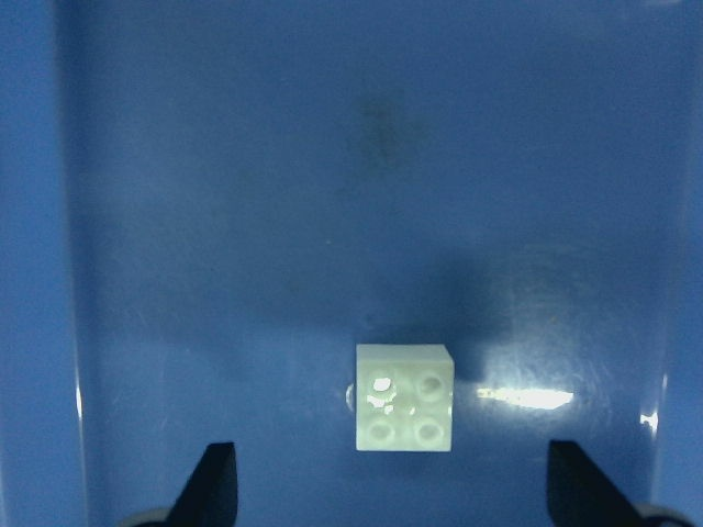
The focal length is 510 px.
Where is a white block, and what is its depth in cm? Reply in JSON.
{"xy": [403, 381], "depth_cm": 17.6}
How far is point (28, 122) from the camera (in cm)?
16.7
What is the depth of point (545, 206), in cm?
18.5
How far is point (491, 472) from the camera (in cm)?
20.2
